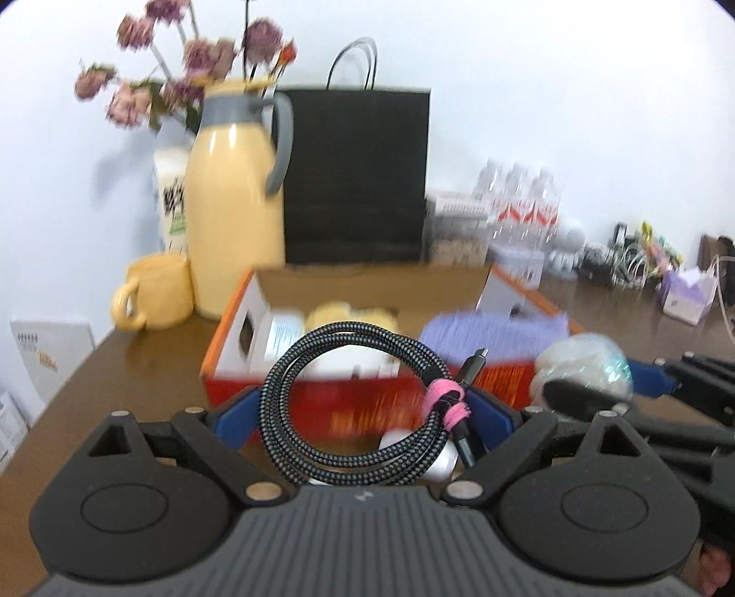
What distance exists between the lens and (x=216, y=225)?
1.261 feet

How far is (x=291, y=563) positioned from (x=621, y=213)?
3.193 feet

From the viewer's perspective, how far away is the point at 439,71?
0.538m

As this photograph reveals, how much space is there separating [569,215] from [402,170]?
1.474ft

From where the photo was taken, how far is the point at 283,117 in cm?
34.1

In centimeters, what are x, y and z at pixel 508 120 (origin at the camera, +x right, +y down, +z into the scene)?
(29.2, -38.3, 58.5)

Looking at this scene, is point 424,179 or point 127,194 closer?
point 424,179

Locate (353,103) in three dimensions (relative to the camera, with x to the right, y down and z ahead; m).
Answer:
(-0.020, -0.321, 0.474)

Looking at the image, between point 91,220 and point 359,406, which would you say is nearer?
point 359,406

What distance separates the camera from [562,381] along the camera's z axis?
0.148m

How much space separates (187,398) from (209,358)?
98 mm

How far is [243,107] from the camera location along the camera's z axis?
353 mm

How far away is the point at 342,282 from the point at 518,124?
515 millimetres

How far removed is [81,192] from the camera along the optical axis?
55.4cm

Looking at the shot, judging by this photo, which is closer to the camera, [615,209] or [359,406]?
[359,406]

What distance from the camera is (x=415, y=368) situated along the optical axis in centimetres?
15.5

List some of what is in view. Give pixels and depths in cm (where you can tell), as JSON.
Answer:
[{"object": "white bottle", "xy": [285, 335]}, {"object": "lavender cloth", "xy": [492, 333], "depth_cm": 30.4}, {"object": "coiled braided cable", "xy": [354, 409]}, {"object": "pink tie", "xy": [444, 404]}, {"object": "table", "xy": [115, 368], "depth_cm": 31.3}]

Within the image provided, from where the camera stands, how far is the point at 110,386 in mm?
283
